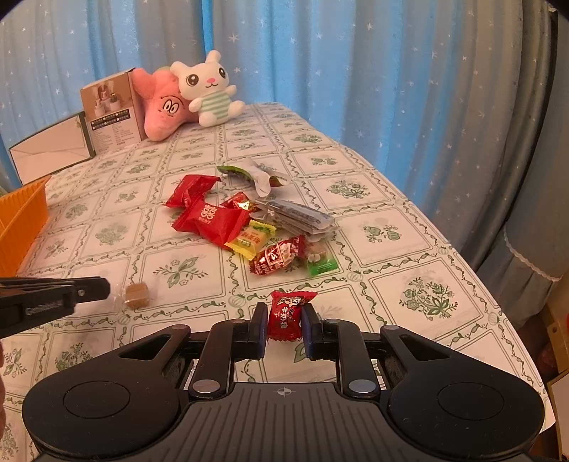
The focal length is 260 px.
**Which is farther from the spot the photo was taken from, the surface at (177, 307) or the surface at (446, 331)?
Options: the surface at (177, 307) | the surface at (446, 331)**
the surface at (177, 307)

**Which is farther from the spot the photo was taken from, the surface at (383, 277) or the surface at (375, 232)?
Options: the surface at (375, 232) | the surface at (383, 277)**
the surface at (375, 232)

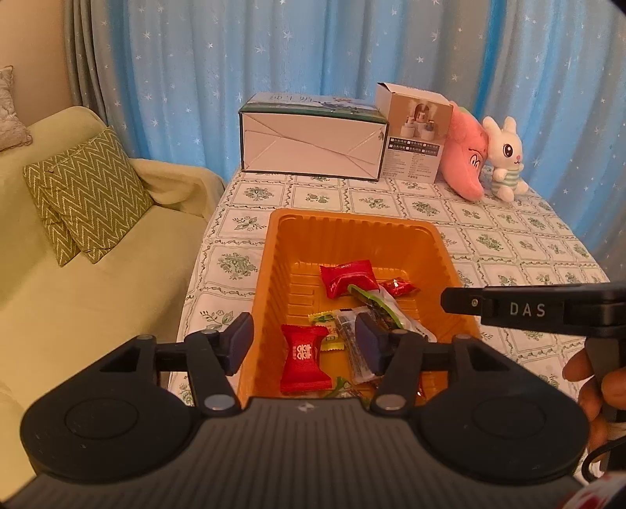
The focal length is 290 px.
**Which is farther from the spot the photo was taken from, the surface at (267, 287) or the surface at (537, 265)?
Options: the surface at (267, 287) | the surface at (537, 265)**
the surface at (537, 265)

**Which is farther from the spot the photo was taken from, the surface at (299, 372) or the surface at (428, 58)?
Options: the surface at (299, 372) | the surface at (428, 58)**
the surface at (428, 58)

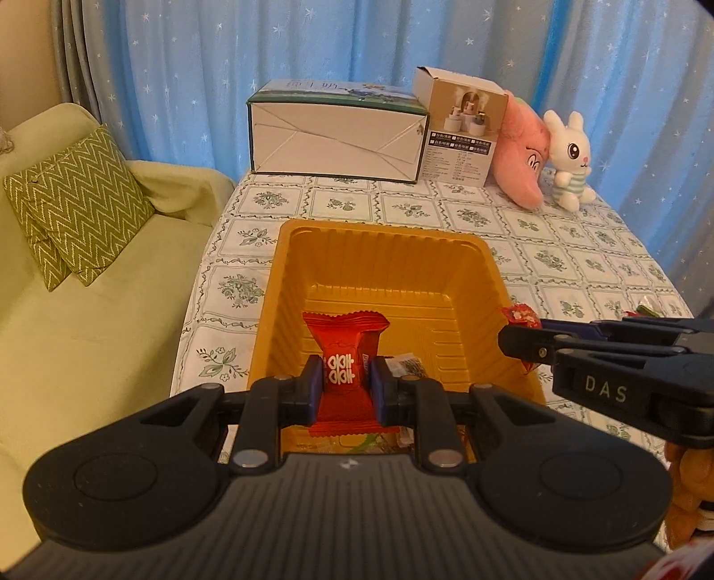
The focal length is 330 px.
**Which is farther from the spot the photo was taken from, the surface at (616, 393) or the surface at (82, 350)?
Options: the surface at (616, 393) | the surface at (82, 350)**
the surface at (82, 350)

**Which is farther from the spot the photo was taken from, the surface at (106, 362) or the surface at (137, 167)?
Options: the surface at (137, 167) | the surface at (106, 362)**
the surface at (137, 167)

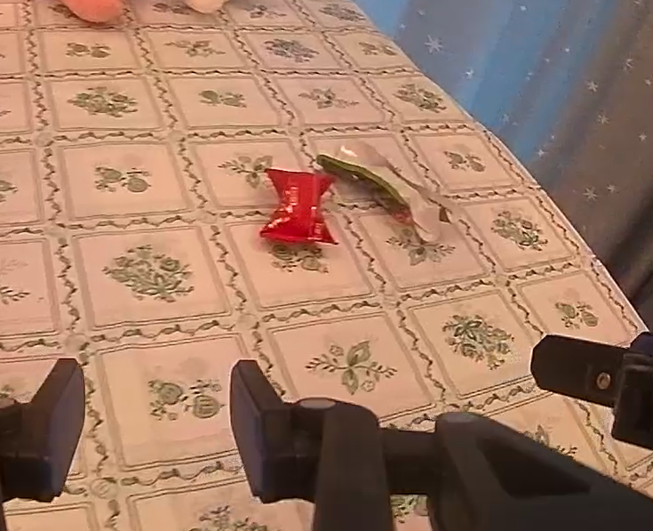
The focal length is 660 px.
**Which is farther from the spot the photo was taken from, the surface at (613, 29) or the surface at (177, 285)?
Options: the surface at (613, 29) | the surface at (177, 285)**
the surface at (613, 29)

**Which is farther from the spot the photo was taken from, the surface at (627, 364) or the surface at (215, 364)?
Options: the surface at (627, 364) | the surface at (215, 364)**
the surface at (215, 364)

